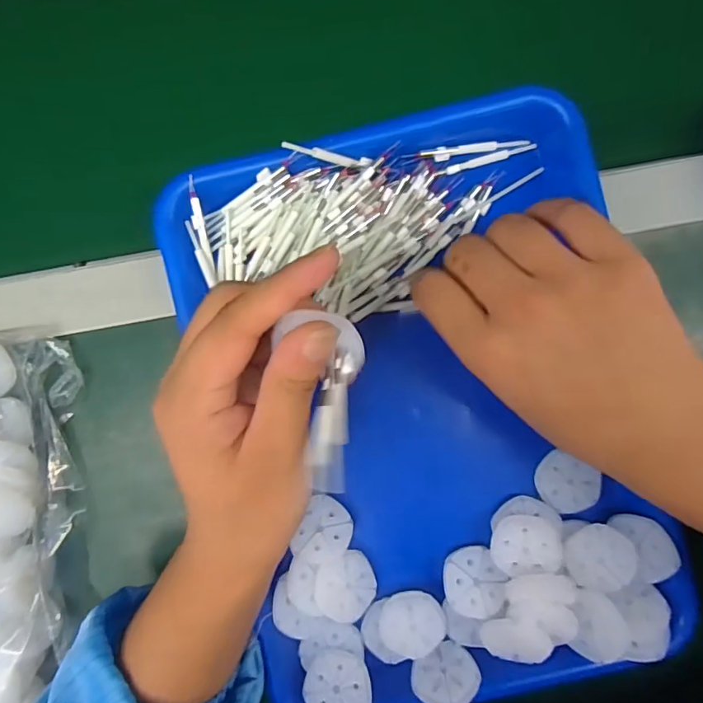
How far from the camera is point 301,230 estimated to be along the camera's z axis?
29.2 cm

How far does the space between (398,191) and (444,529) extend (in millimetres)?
207

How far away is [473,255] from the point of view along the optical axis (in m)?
0.248

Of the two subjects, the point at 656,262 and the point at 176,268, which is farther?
the point at 656,262

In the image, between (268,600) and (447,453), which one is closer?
(268,600)

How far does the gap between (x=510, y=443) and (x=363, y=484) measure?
0.094 m

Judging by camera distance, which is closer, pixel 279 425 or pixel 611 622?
pixel 279 425

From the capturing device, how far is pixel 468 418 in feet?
1.053

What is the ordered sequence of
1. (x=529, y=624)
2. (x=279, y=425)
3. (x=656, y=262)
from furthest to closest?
(x=656, y=262)
(x=529, y=624)
(x=279, y=425)

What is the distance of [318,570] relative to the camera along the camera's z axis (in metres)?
0.293

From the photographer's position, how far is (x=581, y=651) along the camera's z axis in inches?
11.37

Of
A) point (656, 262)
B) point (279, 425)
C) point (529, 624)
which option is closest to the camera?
point (279, 425)

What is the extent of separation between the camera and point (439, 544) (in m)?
0.314

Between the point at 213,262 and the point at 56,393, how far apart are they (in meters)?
0.127

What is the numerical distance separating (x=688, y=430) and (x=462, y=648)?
0.606ft

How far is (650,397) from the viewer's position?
0.218 meters

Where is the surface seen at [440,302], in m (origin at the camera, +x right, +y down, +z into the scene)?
(0.044, -0.024, 0.250)

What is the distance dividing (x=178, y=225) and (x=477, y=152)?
7.14 inches

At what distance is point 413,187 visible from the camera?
0.298 meters

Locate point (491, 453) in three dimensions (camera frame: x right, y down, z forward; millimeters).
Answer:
(87, 64, 318)

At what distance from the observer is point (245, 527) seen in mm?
211

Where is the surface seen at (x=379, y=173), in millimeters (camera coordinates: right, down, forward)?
(16, -104, 294)

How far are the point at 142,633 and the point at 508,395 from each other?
21.0cm
